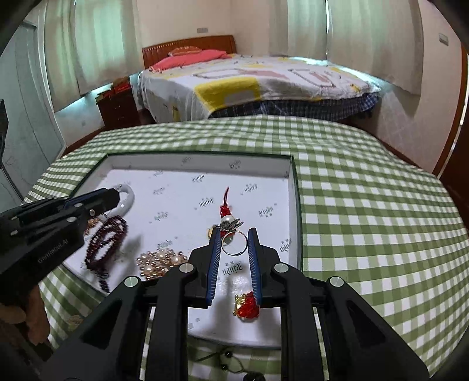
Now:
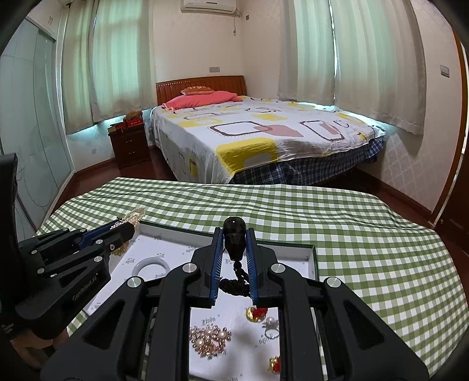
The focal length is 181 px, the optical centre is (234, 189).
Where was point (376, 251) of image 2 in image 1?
[371, 178]
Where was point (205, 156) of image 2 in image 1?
[185, 97]
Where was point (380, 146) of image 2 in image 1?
[374, 101]
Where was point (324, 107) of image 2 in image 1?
[316, 61]
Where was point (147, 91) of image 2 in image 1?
[133, 56]
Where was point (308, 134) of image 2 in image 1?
[295, 78]
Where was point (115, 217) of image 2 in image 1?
[92, 162]
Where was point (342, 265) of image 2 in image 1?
[331, 186]
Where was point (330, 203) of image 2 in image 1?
[316, 133]
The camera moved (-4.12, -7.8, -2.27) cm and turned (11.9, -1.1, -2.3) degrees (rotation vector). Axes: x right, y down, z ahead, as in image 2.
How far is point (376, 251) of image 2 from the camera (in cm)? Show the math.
In image 1: (371, 178)
Lens distortion: too large to triangulate
Depth by eye ~ 24.8 cm
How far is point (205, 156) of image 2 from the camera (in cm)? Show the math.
In image 1: (185, 97)
Lens distortion: too large to triangulate
Depth by eye ~ 58.4 cm
